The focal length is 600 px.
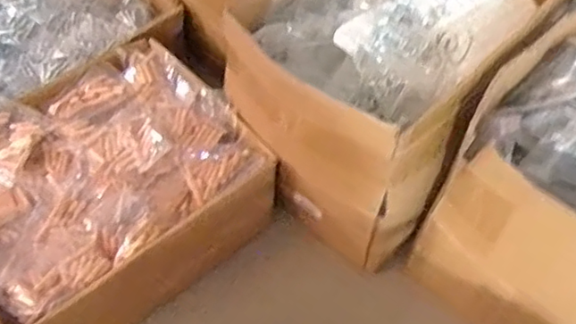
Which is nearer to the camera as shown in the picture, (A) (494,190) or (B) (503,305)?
(A) (494,190)

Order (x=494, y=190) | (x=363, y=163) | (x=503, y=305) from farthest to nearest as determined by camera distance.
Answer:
(x=363, y=163) > (x=503, y=305) > (x=494, y=190)

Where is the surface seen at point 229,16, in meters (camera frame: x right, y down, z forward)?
(-0.058, -0.145, 0.601)

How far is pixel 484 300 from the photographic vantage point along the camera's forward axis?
57.9 centimetres

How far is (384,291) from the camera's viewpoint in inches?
26.57

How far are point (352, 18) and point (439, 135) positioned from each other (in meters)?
0.153

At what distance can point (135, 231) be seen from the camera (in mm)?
580

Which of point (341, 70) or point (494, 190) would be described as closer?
point (494, 190)

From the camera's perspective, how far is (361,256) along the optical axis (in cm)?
66.2

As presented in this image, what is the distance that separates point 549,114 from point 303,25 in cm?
25.3

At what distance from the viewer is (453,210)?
0.557m

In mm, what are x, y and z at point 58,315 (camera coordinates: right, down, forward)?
(-207, 139, 527)

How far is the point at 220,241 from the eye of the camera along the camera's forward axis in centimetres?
63.8

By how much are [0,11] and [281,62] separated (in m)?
0.409

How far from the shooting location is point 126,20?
31.07 inches

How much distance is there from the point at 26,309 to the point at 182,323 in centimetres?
17.5

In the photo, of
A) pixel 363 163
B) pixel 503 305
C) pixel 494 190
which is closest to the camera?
pixel 494 190

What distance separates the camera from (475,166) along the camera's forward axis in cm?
51.5

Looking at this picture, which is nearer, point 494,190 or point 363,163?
point 494,190

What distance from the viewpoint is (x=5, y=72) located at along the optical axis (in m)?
0.735

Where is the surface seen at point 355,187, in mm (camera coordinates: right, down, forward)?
(71, 28, 635)

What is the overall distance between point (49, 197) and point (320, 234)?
29.0cm

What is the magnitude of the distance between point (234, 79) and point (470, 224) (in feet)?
0.926
